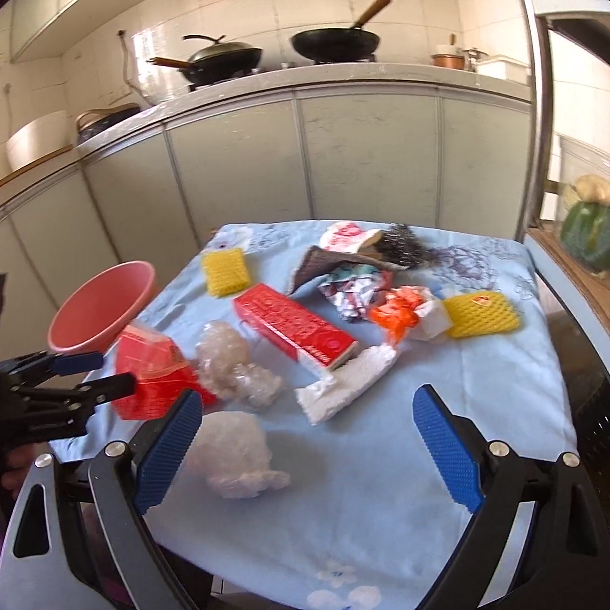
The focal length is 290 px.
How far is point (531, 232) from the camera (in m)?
0.326
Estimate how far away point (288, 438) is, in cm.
20.5
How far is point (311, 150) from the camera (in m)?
0.713
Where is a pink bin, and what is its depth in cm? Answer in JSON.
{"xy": [91, 318], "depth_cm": 44.0}
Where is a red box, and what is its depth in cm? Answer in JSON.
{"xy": [307, 337], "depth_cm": 25.3}
